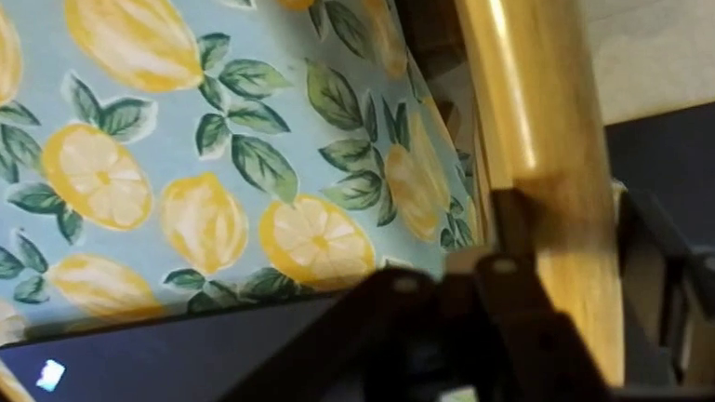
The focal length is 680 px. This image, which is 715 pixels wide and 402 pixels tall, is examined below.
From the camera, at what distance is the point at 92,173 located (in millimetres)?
487

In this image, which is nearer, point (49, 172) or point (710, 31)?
point (49, 172)

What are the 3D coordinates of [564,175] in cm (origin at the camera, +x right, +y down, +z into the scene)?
(4.8, -0.6, 15.3)

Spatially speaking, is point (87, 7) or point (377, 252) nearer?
point (87, 7)

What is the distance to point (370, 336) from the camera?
10.8cm

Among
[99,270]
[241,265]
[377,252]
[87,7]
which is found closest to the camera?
[87,7]

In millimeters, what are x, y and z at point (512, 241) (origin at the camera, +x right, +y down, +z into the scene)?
(33, 9, 141)

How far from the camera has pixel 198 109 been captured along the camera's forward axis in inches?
16.92

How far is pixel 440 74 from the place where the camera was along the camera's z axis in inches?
27.91

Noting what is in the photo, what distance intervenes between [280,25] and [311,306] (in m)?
0.19

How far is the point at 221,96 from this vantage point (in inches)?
16.51

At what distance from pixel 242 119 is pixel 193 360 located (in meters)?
0.21

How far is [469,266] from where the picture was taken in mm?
127

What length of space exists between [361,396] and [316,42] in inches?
13.04

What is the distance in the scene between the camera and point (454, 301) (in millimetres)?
117

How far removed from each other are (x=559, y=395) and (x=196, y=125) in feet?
1.24

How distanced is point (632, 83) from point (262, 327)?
0.87 m

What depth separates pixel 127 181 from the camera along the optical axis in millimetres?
482

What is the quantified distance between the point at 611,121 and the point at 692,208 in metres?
0.24

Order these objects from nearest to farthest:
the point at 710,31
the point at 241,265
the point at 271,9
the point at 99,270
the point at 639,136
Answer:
the point at 271,9
the point at 241,265
the point at 99,270
the point at 710,31
the point at 639,136

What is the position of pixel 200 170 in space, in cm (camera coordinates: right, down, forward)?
(-9.9, -2.0, 45.7)

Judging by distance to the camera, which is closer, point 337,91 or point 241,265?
point 337,91

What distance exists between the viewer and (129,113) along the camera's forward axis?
0.45 metres
